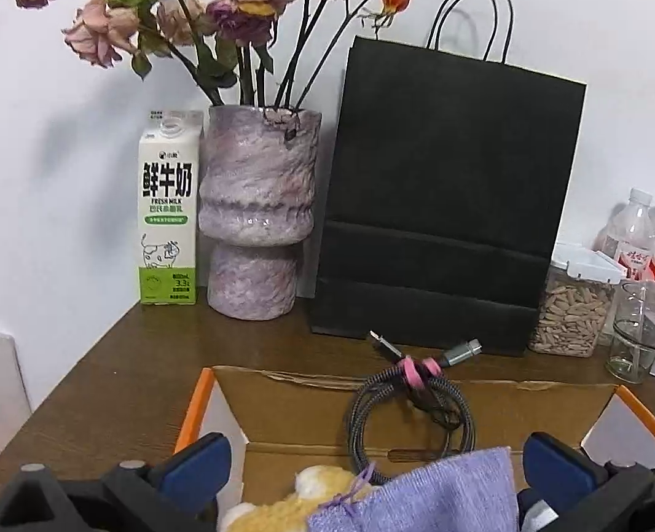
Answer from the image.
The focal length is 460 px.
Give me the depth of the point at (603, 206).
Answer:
Around 55.3 centimeters
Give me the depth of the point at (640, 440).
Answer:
Around 27.3 centimeters
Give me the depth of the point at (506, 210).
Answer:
Around 46.0 centimeters
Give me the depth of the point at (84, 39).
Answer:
Around 32.8 centimeters
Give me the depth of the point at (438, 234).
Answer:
Around 47.9 centimeters
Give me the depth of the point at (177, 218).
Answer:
Around 51.6 centimeters
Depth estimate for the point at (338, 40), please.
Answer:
Around 52.0 centimeters
